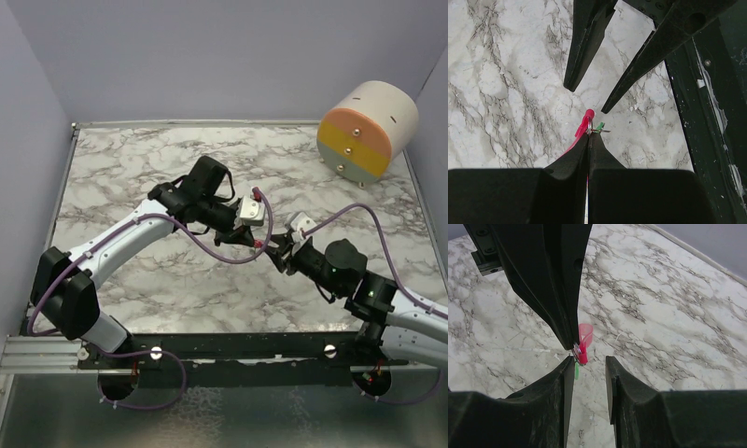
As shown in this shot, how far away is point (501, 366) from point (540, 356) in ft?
0.234

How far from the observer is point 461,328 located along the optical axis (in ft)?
1.232

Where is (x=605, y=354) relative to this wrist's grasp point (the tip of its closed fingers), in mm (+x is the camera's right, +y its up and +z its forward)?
(22, -16, 223)

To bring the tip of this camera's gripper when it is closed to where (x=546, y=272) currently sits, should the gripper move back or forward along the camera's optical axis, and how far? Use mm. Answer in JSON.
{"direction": "back", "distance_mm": 37}

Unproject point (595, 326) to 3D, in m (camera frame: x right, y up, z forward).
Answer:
(-0.005, 0.023, 0.405)

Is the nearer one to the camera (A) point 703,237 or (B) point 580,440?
(B) point 580,440

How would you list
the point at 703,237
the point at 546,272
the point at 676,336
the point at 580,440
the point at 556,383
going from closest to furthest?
1. the point at 556,383
2. the point at 546,272
3. the point at 580,440
4. the point at 676,336
5. the point at 703,237

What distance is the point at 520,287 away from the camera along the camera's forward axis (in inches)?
5.74

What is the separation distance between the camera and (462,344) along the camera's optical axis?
0.358 meters

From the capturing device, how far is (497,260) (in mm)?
145

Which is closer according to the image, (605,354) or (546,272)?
(546,272)

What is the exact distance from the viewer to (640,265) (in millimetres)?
522

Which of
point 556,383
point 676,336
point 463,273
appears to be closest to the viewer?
point 556,383

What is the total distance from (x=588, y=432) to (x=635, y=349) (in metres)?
0.181

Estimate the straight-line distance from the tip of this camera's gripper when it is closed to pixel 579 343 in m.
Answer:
0.026

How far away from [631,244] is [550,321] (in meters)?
0.513

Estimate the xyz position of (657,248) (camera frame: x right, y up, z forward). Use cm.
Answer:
(18.6, 28.0, 57.4)

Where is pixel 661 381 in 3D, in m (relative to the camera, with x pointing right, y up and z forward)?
(0.122, -0.086, 0.352)

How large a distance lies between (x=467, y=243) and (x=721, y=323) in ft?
2.320

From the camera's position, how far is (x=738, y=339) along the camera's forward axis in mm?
418

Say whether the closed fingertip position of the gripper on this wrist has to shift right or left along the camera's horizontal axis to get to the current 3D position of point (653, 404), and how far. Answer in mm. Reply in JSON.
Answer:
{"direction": "right", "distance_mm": 19}

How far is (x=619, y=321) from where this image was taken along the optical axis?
41.5 centimetres

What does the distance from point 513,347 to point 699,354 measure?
1.266 ft

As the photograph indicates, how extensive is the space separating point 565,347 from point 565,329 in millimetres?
24

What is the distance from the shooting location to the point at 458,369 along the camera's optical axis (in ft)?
1.091

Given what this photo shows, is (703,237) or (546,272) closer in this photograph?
(546,272)

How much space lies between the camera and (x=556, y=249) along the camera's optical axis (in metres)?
0.106
